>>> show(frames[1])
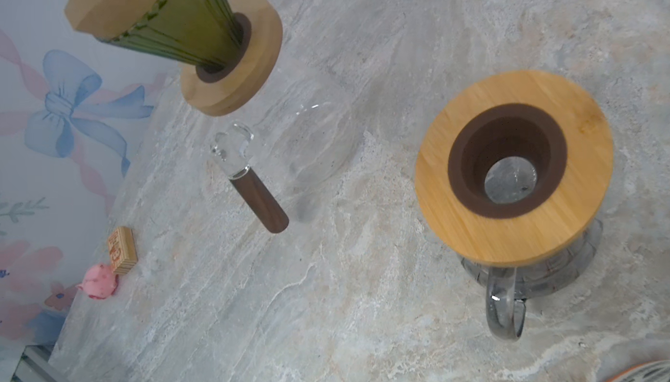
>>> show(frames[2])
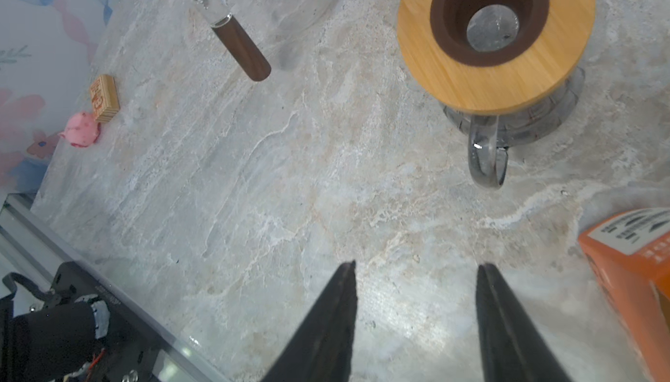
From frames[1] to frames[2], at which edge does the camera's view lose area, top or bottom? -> top
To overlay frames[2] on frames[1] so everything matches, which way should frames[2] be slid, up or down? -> down
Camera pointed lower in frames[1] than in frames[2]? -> no
